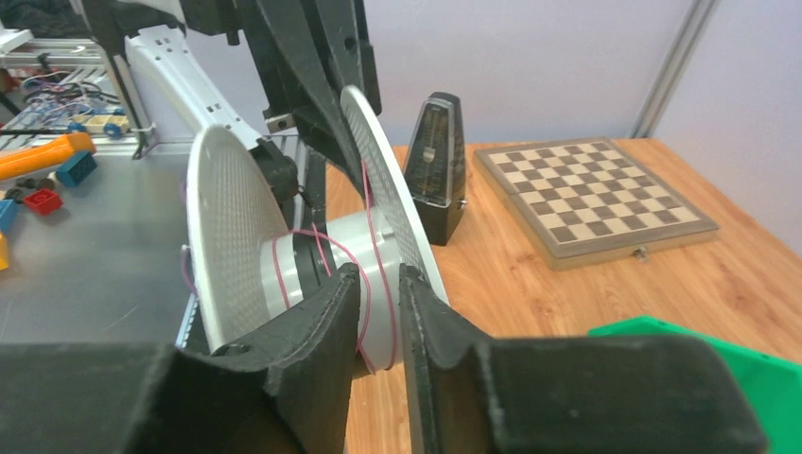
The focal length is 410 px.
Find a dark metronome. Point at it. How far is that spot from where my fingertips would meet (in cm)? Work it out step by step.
Where the fingertips would meet: pixel (380, 274), depth ≈ 14.9 cm
Dark metronome: pixel (437, 165), depth ≈ 53.9 cm
Forward = object depth − fingertip depth = 53.9 − 14.9 = 39.0 cm
Right of the fingertips ≈ 6.0 cm
Down from the fingertips ≈ -9.6 cm
Distance = √(forward² + right² + down²) = √(39.0² + 6.0² + (-9.6)²) = 40.6 cm
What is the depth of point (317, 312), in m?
0.096
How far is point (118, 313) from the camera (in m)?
0.478
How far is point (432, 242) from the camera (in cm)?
59.6
